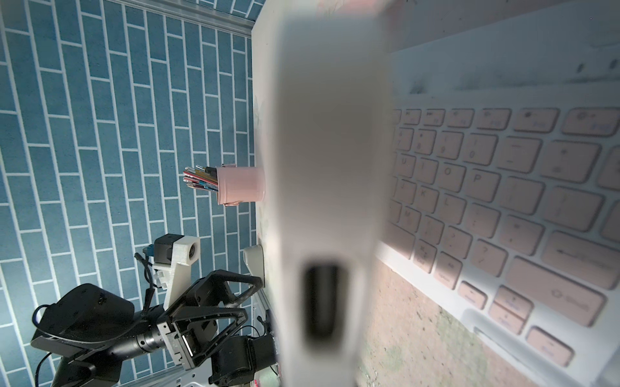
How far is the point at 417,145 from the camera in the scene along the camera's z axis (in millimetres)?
147

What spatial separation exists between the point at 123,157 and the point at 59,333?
46.4 cm

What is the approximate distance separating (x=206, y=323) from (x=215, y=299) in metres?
0.064

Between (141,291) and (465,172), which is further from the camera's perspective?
(141,291)

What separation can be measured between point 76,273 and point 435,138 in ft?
2.734

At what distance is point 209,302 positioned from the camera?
0.307 m

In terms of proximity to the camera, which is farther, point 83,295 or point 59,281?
point 59,281

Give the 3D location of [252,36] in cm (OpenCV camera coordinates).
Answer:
(-16.2, -41.0, 58.4)

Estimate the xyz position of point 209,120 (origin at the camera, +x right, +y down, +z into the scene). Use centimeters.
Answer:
(-30.2, -21.7, 63.8)

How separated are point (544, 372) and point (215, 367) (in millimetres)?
530

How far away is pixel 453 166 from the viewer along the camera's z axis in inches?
5.03

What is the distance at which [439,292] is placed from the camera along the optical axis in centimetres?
13.8

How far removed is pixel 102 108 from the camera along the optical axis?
0.528 m

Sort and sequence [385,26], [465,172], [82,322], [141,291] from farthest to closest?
1. [141,291]
2. [82,322]
3. [385,26]
4. [465,172]

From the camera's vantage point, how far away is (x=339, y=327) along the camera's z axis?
240 millimetres

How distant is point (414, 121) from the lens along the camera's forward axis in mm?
145

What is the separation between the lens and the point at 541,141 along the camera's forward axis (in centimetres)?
9.5
